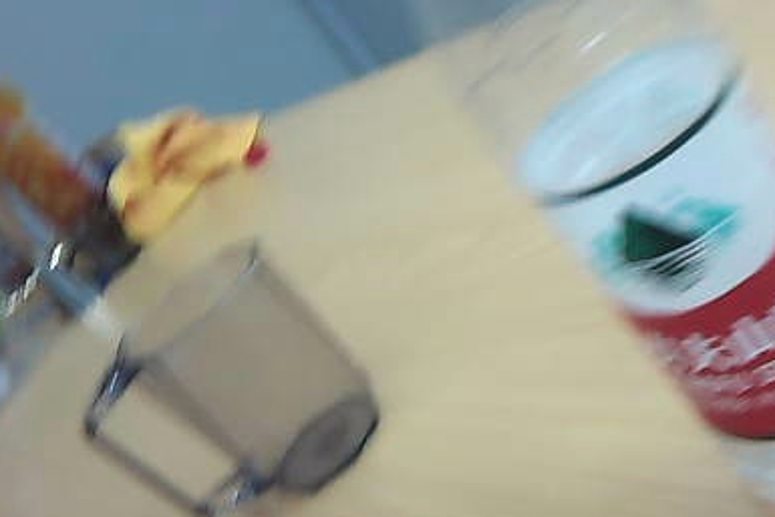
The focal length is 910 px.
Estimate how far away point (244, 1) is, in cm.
268.0
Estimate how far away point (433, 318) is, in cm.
49.4
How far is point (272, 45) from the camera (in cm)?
273.4
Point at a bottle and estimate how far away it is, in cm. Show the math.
Location: (623, 113)
Opposite edges: (531, 194), (732, 57)
Size in the image = √((732 - 531)² + (194 - 57)²) = 243 px
True size ≈ 5.6 cm
Distance = focal length × true size / size in the image = 910 × 5.6 / 243 = 21.0 cm
